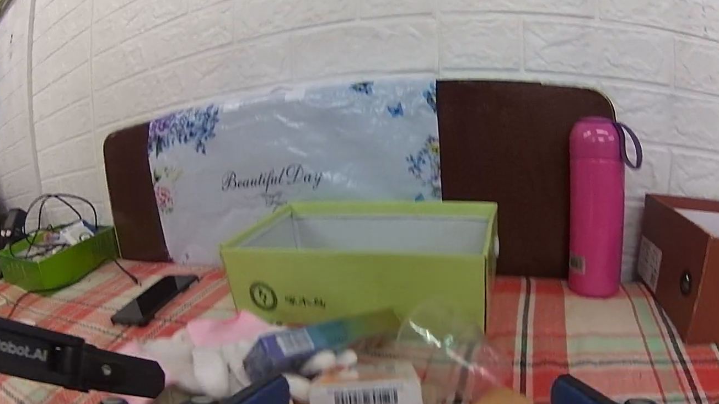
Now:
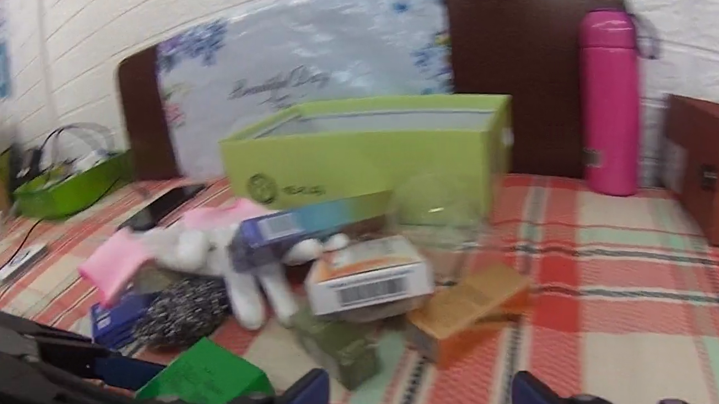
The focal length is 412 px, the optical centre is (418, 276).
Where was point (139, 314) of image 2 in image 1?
out of view
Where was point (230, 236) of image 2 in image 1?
[243, 354]
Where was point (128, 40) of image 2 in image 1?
[118, 112]
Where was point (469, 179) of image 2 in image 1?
[469, 300]
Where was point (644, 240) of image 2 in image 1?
[627, 345]
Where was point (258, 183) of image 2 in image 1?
[260, 291]
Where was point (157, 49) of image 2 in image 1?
[148, 128]
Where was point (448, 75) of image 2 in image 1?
[441, 181]
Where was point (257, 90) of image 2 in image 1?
[249, 183]
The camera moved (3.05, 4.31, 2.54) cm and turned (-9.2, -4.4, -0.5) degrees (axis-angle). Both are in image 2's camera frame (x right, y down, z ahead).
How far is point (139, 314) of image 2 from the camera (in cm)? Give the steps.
In image 1: out of view, so can't triangulate
Depth ~ 25.3 cm
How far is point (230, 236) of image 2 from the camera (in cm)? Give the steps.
In image 1: (243, 354)
Lens distortion: too large to triangulate
Depth ~ 29.0 cm
